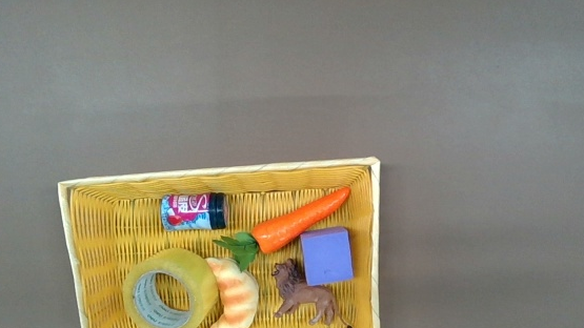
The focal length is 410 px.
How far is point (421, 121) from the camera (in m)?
0.55
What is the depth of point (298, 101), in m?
0.54
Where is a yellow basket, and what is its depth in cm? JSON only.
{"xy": [114, 231], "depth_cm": 55.5}
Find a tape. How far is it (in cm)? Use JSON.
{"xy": [163, 322], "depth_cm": 53.4}
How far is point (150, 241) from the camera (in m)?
0.56
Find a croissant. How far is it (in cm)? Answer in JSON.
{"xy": [238, 287], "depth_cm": 54.0}
